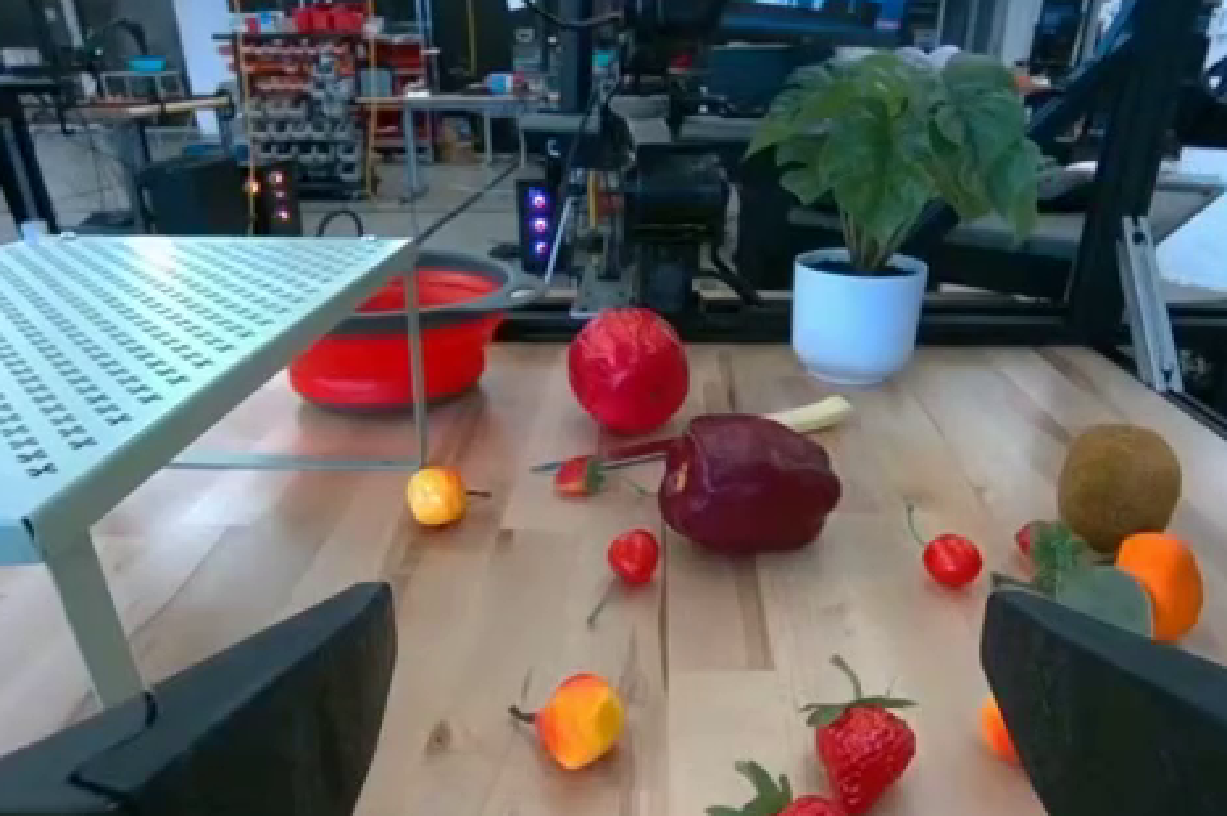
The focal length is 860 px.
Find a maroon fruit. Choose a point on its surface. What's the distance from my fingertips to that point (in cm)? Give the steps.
Where the fingertips would meet: at (694, 622), depth ≈ 11.0 cm
Maroon fruit: at (749, 485), depth ≈ 41.7 cm
Forward = object depth - fingertip depth = 41.7 - 11.0 = 30.7 cm
Right of the fingertips ≈ 5.5 cm
Down from the fingertips ≈ -1.3 cm
Total distance = √(forward² + right² + down²) = √(30.7² + 5.5² + (-1.3)²) = 31.2 cm
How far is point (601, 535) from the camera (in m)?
0.448
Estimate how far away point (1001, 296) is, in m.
0.857
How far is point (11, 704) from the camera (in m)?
0.338
